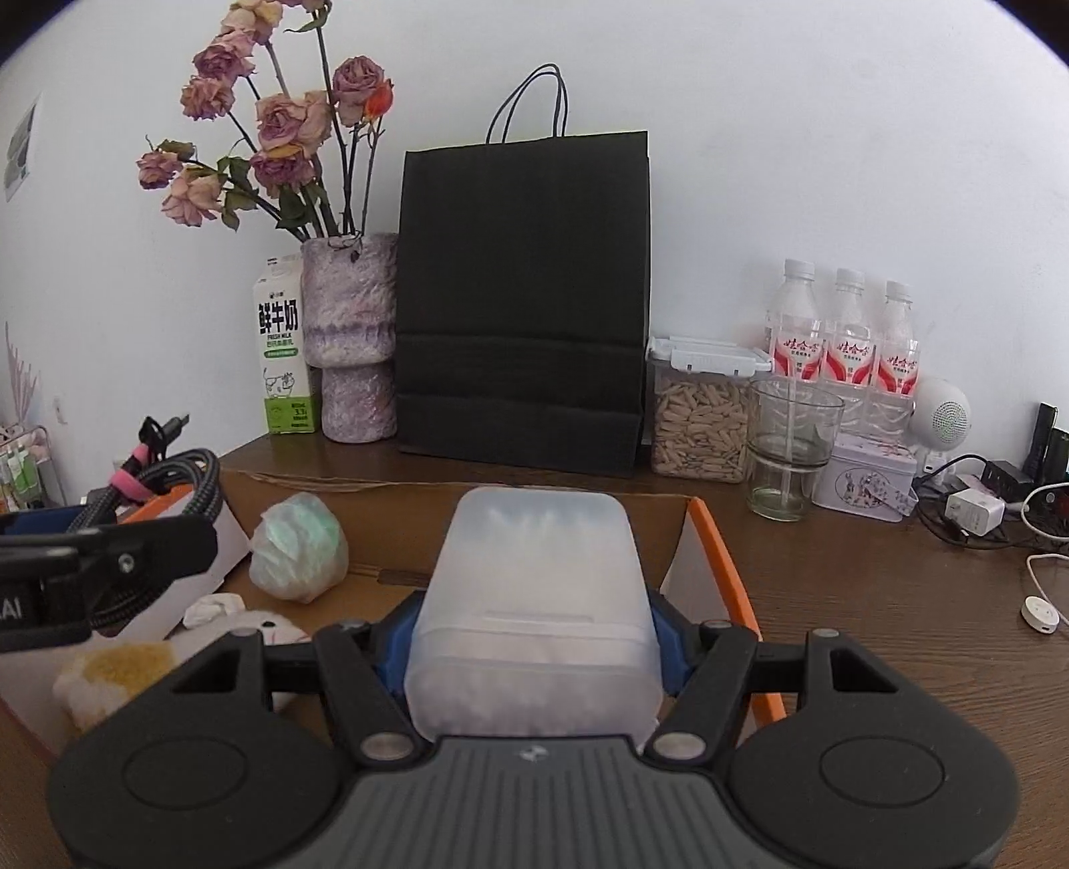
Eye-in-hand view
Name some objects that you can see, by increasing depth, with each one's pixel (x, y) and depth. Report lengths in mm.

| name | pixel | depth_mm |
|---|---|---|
| crumpled plastic bag | [299, 549] | 258 |
| dried pink rose | [280, 118] | 320 |
| dried pink rose | [355, 81] | 323 |
| dried pink rose | [315, 129] | 351 |
| dried pink rose | [275, 168] | 360 |
| clear drinking glass | [794, 425] | 367 |
| dried pink rose | [191, 198] | 369 |
| clear plastic bottle | [889, 403] | 431 |
| clear plastic bottle | [848, 363] | 431 |
| clear plastic bottle | [795, 339] | 433 |
| black paper bag | [523, 276] | 434 |
| clear snack container | [700, 417] | 441 |
| stone flower vase | [348, 283] | 472 |
| milk carton | [290, 388] | 571 |

